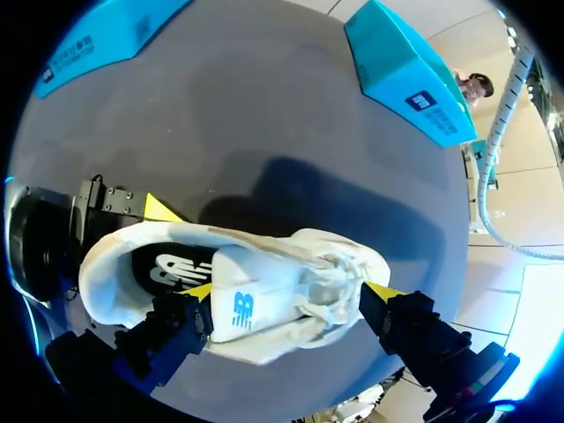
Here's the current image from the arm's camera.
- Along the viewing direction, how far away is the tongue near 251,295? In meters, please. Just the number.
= 0.103
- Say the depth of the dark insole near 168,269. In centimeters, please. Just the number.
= 12.4
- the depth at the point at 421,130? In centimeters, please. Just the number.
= 35.1
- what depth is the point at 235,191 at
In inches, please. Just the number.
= 7.4
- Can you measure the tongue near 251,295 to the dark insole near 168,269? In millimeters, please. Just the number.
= 81
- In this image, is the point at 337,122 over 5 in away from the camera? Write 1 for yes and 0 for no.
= 1
